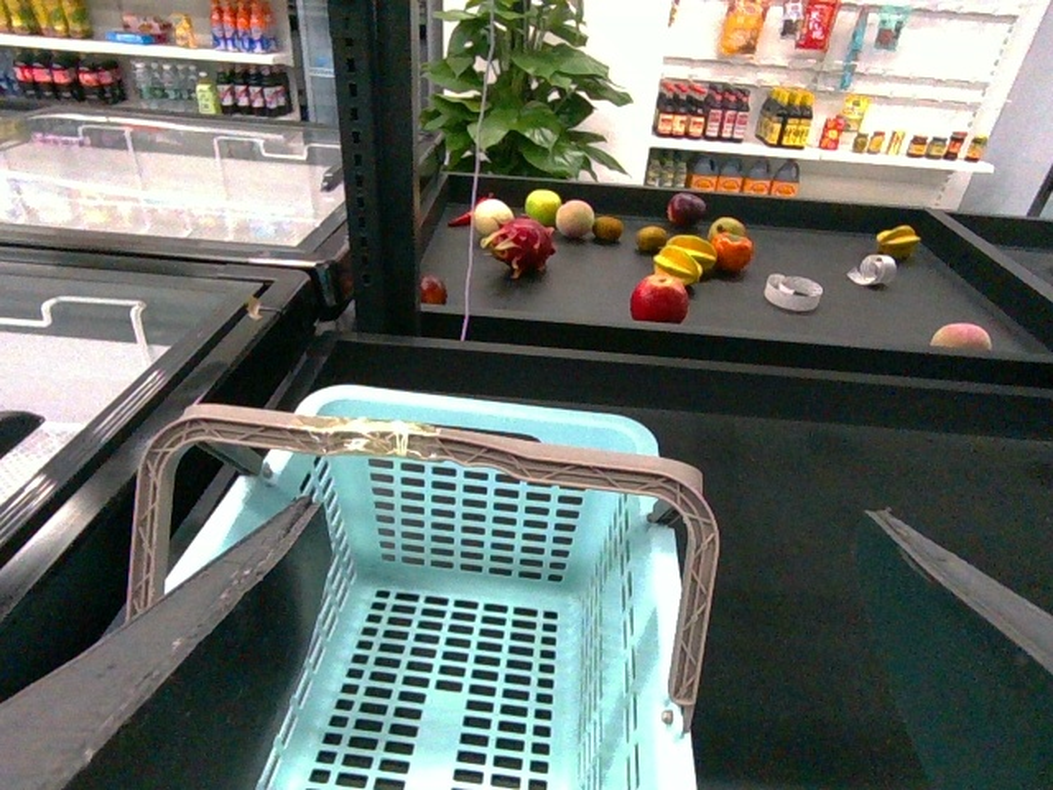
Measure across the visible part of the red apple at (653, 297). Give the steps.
Real size ≈ 9.4 cm
Edge pixels: (632, 296), (688, 300)
Size in the image = √((688 - 632)² + (300 - 296)²) = 56 px
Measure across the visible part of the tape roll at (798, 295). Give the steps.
Real size ≈ 10.5 cm
Edge pixels: (765, 286), (820, 300)
Size in the image = √((820 - 765)² + (300 - 286)²) = 57 px
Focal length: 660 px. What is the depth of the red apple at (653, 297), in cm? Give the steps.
Distance from the camera = focal length × real size / size in the image = 660 × 9.4 / 56 = 110.8 cm
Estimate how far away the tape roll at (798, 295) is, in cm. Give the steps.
Distance from the camera = focal length × real size / size in the image = 660 × 10.5 / 57 = 121.6 cm
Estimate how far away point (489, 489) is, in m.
0.586
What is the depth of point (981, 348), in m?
1.069
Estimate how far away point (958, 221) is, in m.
1.639
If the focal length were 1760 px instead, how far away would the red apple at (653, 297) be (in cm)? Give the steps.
Distance from the camera = focal length × real size / size in the image = 1760 × 9.4 / 56 = 295.4 cm
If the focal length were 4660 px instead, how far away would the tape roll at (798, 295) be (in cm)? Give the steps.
Distance from the camera = focal length × real size / size in the image = 4660 × 10.5 / 57 = 858.4 cm
